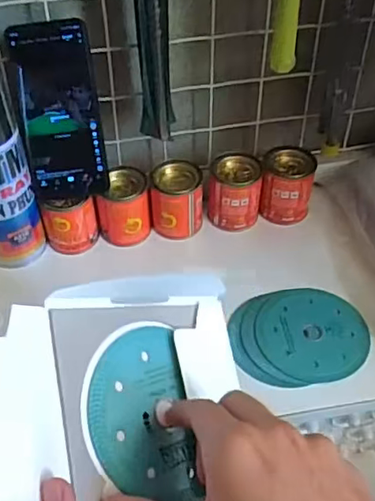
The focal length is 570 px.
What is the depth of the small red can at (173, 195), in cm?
61.2
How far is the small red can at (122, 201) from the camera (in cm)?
61.5
